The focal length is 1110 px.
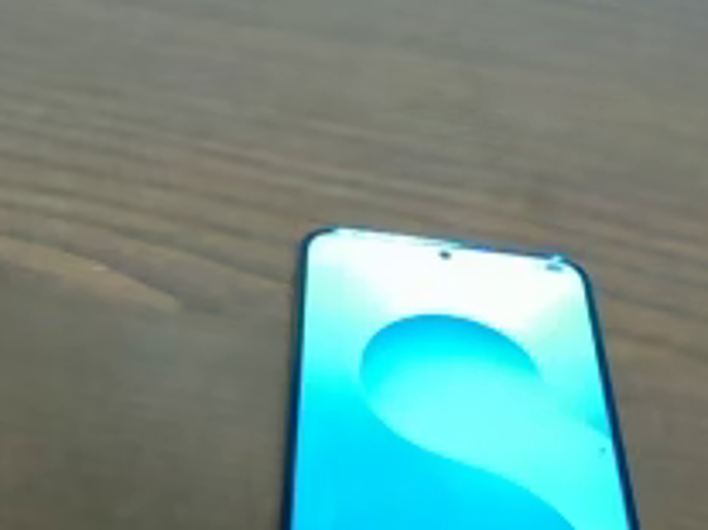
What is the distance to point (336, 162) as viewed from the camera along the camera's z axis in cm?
33.3

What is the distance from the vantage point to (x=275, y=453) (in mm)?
246

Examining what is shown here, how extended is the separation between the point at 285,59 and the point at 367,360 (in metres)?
0.142

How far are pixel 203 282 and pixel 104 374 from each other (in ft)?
0.137

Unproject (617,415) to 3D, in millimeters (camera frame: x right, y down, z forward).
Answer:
(59, 35, 264)

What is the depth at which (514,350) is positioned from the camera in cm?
27.2

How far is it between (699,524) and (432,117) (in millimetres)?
155

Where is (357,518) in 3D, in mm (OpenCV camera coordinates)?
(0, 52, 226)

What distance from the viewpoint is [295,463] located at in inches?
9.22

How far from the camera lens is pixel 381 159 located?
0.338 meters

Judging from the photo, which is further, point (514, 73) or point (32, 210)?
point (514, 73)

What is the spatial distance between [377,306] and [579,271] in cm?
5.7

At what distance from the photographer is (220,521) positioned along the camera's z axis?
22.9cm

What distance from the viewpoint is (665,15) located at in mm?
434

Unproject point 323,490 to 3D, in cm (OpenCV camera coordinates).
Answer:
(-0.7, 4.7, 23.0)

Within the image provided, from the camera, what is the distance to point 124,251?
11.27 inches

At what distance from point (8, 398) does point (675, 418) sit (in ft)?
0.520

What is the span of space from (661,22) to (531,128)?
0.315ft

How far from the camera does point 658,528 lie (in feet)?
0.826
